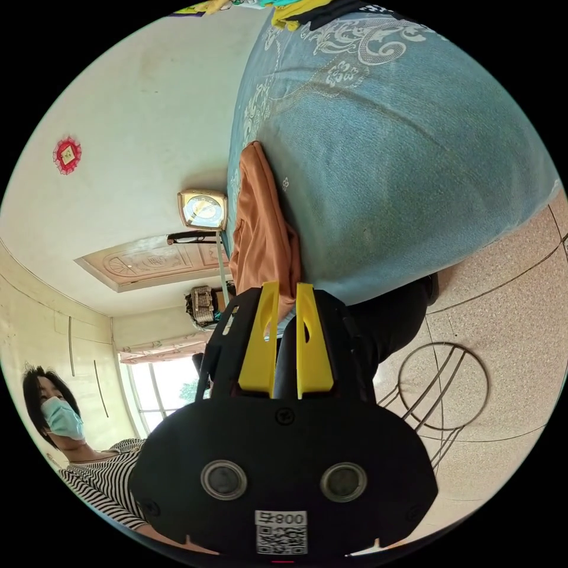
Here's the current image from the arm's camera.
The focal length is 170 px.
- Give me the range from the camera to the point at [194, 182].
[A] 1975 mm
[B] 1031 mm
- [B]
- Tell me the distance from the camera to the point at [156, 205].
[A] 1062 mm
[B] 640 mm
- [A]
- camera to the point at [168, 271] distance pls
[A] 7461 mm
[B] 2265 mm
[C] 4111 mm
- [B]
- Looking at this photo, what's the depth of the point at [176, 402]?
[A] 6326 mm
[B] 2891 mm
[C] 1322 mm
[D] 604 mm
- [B]
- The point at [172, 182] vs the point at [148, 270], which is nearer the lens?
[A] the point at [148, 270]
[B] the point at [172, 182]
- [B]
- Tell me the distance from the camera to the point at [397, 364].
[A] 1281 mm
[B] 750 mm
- [B]
